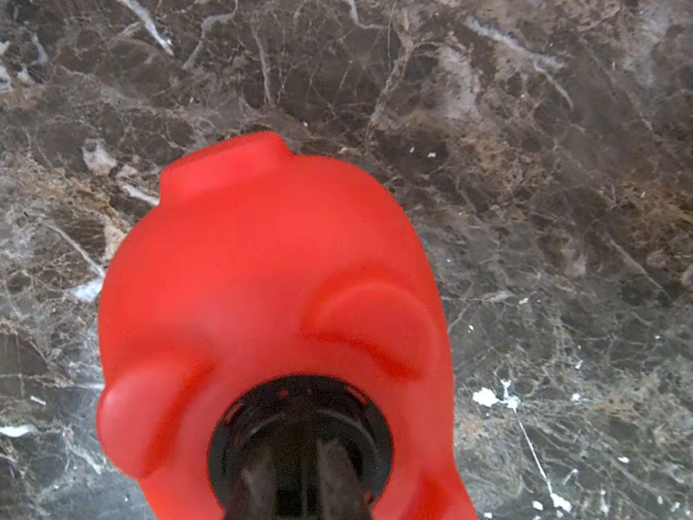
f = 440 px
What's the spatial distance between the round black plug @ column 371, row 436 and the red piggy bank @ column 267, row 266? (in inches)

1.7

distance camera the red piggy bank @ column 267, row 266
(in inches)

3.8

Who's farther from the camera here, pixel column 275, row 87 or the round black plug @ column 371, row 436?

pixel column 275, row 87

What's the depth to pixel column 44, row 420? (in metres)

0.191

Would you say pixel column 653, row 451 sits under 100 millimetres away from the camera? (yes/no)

No

